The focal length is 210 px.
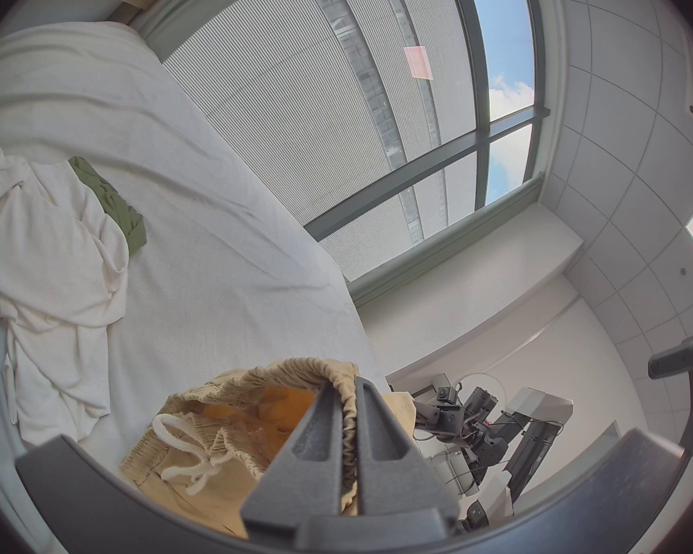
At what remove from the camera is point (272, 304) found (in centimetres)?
50.9

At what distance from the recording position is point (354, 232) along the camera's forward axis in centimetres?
162.9

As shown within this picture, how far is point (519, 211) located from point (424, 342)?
1.893 metres

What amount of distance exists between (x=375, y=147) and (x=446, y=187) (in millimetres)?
760

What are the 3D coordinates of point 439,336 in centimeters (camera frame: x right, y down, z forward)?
(90.0, 57.8, 187.7)

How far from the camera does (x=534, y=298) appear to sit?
215.8 centimetres

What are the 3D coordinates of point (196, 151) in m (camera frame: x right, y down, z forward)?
(-0.452, -0.378, 0.481)

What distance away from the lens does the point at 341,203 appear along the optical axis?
148.6 centimetres

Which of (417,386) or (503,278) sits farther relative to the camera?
(417,386)

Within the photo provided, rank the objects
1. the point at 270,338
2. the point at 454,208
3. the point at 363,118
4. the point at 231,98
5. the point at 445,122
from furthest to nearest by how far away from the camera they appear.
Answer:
the point at 454,208 → the point at 445,122 → the point at 363,118 → the point at 231,98 → the point at 270,338

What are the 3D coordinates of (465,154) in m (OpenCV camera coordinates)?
(0.915, -0.929, 1.313)

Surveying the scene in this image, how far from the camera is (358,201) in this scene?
144.0 centimetres

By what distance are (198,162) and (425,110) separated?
139.7 cm

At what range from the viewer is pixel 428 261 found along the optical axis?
79.73 inches

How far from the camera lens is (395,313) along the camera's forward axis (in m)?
2.086

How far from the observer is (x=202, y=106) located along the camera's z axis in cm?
69.2

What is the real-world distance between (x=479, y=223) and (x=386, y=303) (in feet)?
4.151

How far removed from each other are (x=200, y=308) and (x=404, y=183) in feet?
4.726

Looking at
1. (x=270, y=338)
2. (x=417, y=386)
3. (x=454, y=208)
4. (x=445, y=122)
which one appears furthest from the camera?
(x=417, y=386)

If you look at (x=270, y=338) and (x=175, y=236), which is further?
(x=270, y=338)

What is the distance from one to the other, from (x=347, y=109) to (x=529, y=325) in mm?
3014

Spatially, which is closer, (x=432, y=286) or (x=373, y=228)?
(x=373, y=228)

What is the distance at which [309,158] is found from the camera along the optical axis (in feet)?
3.759
